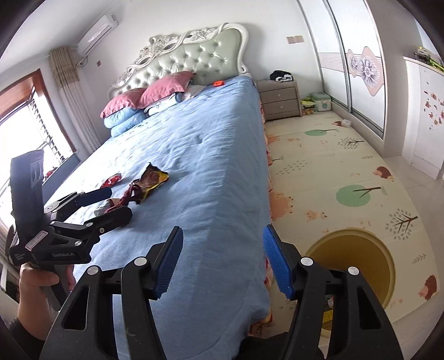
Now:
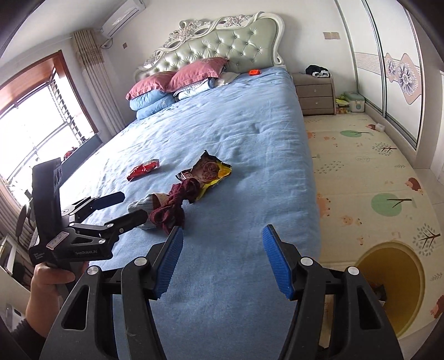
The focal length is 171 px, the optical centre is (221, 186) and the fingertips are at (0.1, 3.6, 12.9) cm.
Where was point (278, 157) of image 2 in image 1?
[206, 162]
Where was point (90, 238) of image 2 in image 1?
[67, 238]
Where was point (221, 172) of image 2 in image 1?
[160, 179]
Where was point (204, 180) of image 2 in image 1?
[149, 186]
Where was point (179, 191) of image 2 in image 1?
[126, 195]
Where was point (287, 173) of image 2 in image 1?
[209, 174]
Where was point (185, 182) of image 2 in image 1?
[130, 188]
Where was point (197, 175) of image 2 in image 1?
[144, 182]
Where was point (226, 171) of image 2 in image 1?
[164, 177]
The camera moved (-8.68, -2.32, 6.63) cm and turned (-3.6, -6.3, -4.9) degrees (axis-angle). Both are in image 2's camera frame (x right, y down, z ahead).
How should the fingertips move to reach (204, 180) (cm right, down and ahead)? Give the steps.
Same point in image 1: (149, 186)
Lens distortion: too large to triangulate
Depth ≈ 28.9 cm
Right of the camera ≈ -2.7 cm
Down from the camera ≈ -1.0 cm
Offset = (right, down, depth) − fingertips = (-2.7, -1.0, 28.9) − (0.1, 3.6, 12.9) = (-2.8, -4.6, 16.0) cm
Between the fingers? no
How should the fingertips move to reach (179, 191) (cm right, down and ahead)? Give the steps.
Same point in image 1: (126, 195)
Lens distortion: too large to triangulate
Depth ≈ 24.2 cm
Right of the camera ≈ -6.1 cm
Down from the camera ≈ 0.7 cm
Offset = (right, down, depth) − fingertips = (-6.1, 0.7, 24.2) − (0.1, 3.6, 12.9) = (-6.2, -2.9, 11.3) cm
Between the fingers? no
